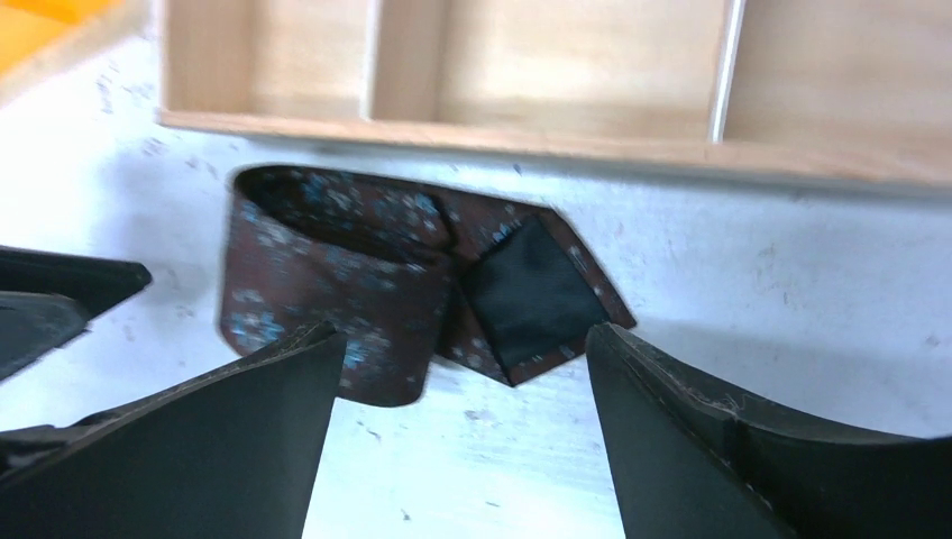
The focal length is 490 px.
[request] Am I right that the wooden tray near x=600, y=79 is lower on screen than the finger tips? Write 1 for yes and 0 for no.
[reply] 0
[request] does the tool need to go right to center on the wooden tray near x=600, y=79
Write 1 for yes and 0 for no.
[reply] 1
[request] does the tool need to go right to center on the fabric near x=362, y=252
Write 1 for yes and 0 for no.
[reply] 0
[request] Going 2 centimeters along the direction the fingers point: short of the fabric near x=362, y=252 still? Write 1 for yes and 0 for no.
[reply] 1
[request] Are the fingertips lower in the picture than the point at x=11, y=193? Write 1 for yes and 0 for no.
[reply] 1
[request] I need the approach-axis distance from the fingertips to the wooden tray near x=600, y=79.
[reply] 3.5 inches
